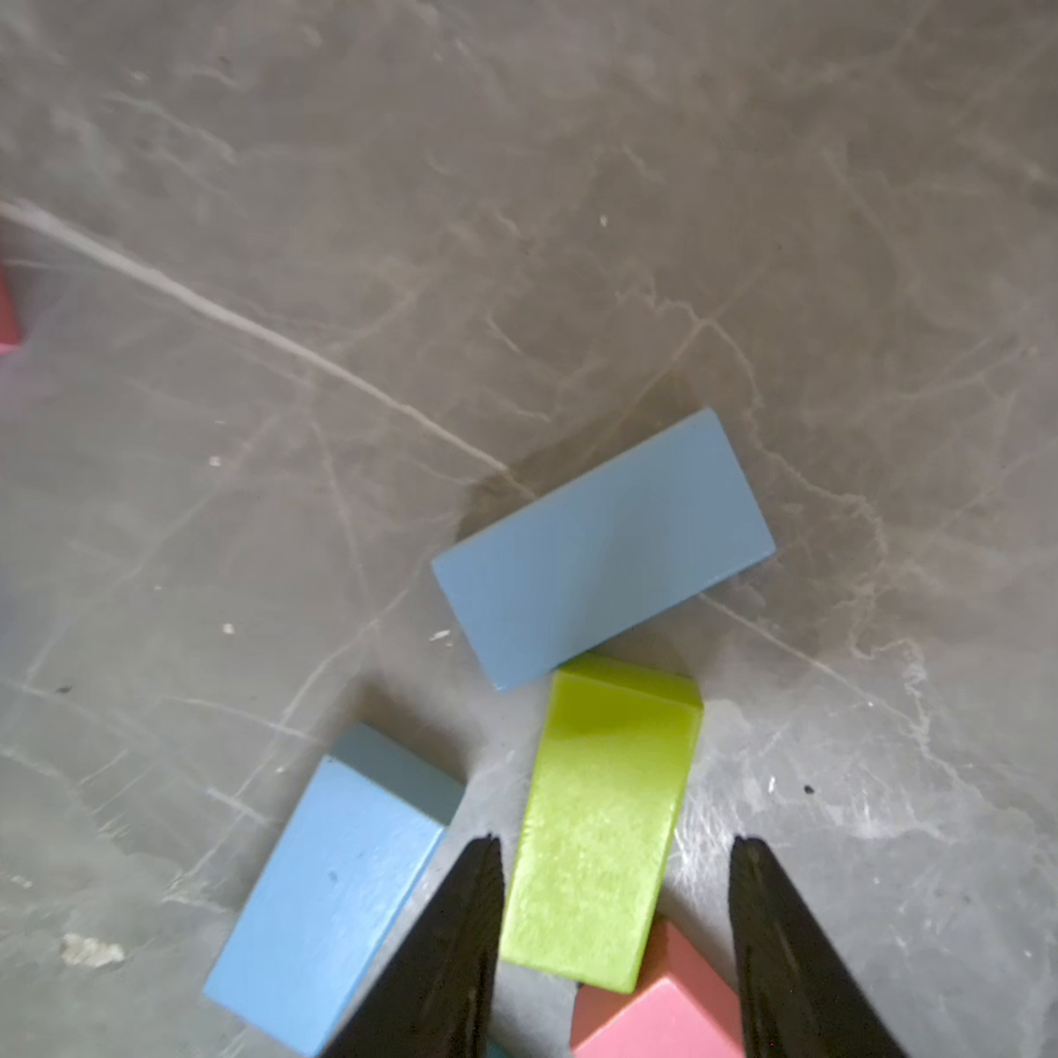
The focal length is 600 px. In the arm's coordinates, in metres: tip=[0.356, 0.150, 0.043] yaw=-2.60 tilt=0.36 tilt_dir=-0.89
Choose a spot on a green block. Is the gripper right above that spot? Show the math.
Green block: pixel (617, 743)
Spot straight below the gripper: (611, 811)
Offset right in the image ≈ 0.001 m
Offset up in the image ≈ 0.011 m
Image right, in the arm's axes = (cos(yaw), sin(yaw)) = (cos(-2.60), sin(-2.60)) = (-0.857, -0.516)
Image up, in the arm's axes = (-sin(yaw), cos(yaw)) = (0.516, -0.857)
Move = offset right * image right + offset up * image up = 0.001 * (-0.857, -0.516) + 0.011 * (0.516, -0.857) = (0.005, -0.010) m
Goal = tip + move = (0.356, 0.150) + (0.005, -0.010) = (0.361, 0.140) m
Length of the move = sqrt(0.005^2 + (-0.010)^2) = 0.011 m
Lined up (within 0.02 m)? 0.011 < 0.02, so yes
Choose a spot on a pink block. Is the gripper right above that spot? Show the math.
Pink block: pixel (676, 1019)
Spot straight below the gripper: (611, 811)
Offset right in the image ≈ 0.013 m
Offset up in the image ≈ -0.048 m
Image right, in the arm's axes = (cos(yaw), sin(yaw)) = (cos(-2.60), sin(-2.60)) = (-0.857, -0.516)
Image up, in the arm's axes = (-sin(yaw), cos(yaw)) = (0.516, -0.857)
Move = offset right * image right + offset up * image up = 0.013 * (-0.857, -0.516) + (-0.048) * (0.516, -0.857) = (-0.036, 0.034) m
Goal = tip + move = (0.356, 0.150) + (-0.036, 0.034) = (0.320, 0.184) m
Length of the move = sqrt((-0.036)^2 + 0.034^2) = 0.050 m
Lined up (within 0.02 m)? 0.050 >= 0.02, so no
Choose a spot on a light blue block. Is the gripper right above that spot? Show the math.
Light blue block: pixel (647, 531)
Spot straight below the gripper: (611, 811)
Offset right in the image ≈ 0.006 m
Offset up in the image ≈ 0.049 m
Image right, in the arm's axes = (cos(yaw), sin(yaw)) = (cos(-2.60), sin(-2.60)) = (-0.857, -0.516)
Image up, in the arm's axes = (-sin(yaw), cos(yaw)) = (0.516, -0.857)
Move = offset right * image right + offset up * image up = 0.006 * (-0.857, -0.516) + 0.049 * (0.516, -0.857) = (0.020, -0.045) m
Goal = tip + move = (0.356, 0.150) + (0.020, -0.045) = (0.376, 0.105) m
Length of the move = sqrt(0.020^2 + (-0.045)^2) = 0.049 m
Lined up (within 0.02 m)? 0.049 >= 0.02, so no
